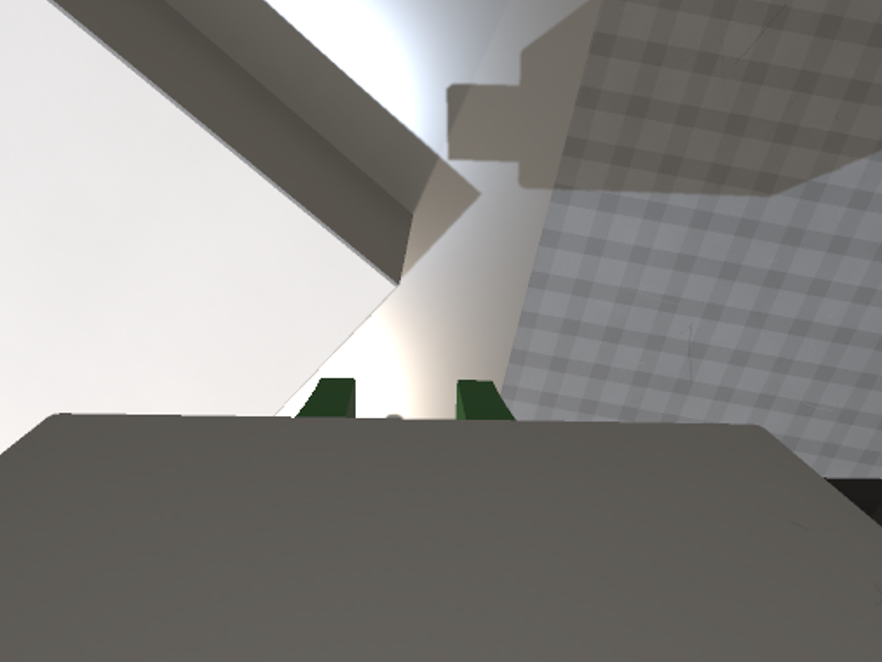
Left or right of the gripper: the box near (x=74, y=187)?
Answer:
Left
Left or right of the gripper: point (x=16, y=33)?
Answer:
Left
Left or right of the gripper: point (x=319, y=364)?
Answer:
Left
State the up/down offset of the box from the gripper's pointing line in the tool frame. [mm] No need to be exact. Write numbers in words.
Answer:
Thirty-seven millimetres up
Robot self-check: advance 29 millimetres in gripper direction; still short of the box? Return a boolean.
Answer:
True
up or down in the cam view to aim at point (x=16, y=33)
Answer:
Up
